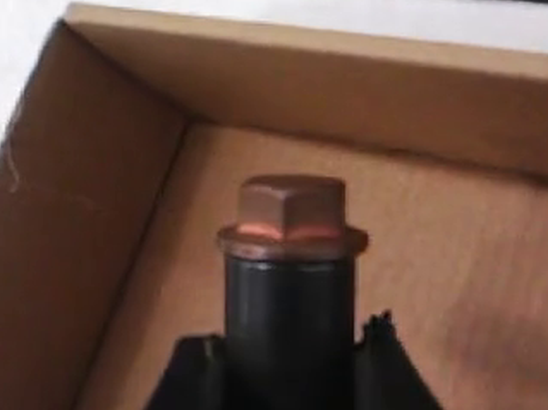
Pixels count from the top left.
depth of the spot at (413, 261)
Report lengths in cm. 18.4 centimetres
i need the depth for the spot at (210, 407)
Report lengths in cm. 9.8 centimetres
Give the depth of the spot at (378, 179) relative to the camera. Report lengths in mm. 194 millimetres
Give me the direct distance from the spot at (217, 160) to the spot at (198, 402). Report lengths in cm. 12.5 centimetres
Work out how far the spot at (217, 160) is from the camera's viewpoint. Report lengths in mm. 218 millimetres
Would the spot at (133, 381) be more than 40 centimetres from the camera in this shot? no
